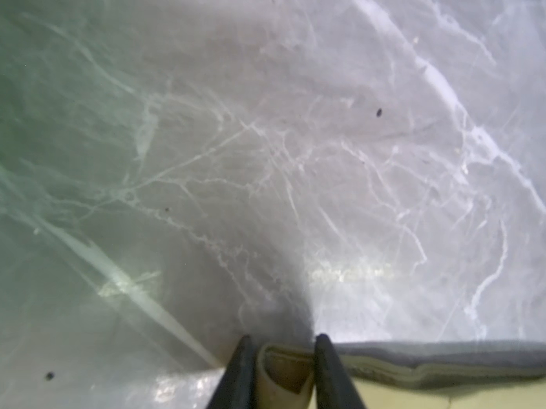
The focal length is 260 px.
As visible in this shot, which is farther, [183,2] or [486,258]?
[486,258]

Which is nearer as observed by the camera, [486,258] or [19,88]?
[19,88]

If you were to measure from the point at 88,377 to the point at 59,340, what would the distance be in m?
0.01

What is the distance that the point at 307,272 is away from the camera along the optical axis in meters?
0.10

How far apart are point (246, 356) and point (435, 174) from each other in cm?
9.2

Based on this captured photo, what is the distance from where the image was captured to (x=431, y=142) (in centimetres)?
9.9

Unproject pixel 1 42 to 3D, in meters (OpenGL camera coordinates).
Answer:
(-0.077, 0.043, -0.078)

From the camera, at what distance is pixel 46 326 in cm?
8.9

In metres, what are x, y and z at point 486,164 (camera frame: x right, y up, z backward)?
(0.087, 0.016, -0.103)

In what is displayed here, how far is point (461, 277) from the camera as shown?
108 millimetres

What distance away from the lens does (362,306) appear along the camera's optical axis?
103mm

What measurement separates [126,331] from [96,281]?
1.9cm

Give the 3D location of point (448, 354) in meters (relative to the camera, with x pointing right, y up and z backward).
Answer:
(0.076, -0.060, -0.112)

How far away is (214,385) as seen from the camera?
0.326ft

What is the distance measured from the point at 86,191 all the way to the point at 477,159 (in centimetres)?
14.2

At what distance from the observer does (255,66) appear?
0.09 metres

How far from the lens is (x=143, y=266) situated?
0.09 m

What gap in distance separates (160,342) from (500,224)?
5.54 inches

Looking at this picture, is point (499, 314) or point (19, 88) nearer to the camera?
point (19, 88)

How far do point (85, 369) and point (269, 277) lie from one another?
67 millimetres

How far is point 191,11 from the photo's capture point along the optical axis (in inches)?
3.25
